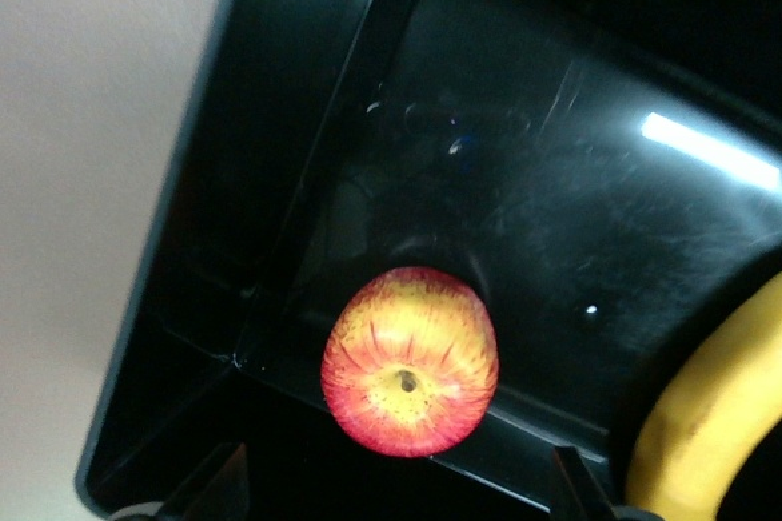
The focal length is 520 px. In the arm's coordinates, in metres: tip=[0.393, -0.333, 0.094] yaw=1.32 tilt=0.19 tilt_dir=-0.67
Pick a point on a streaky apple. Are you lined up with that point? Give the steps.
Streaky apple: at (410, 360)
Going straight down, the gripper lands at: (410, 424)
Offset right in the picture ≈ 0.000 m
Offset up in the picture ≈ 0.027 m
Picture right, in the arm's axes = (cos(yaw), sin(yaw)) = (cos(1.32), sin(1.32)) = (0.248, 0.969)
Picture up, in the arm's axes = (-sin(yaw), cos(yaw)) = (-0.969, 0.248)
Move = offset right × picture right + offset up × picture up = 0.000 × (0.248, 0.969) + 0.027 × (-0.969, 0.248) = (-0.026, 0.007) m
New position = tip + move = (0.393, -0.333) + (-0.026, 0.007) = (0.367, -0.326) m
Distance to move = √((-0.026)² + 0.007²) = 0.027 m
Lined up (within 0.02 m)? 0.027 ≥ 0.02, so no
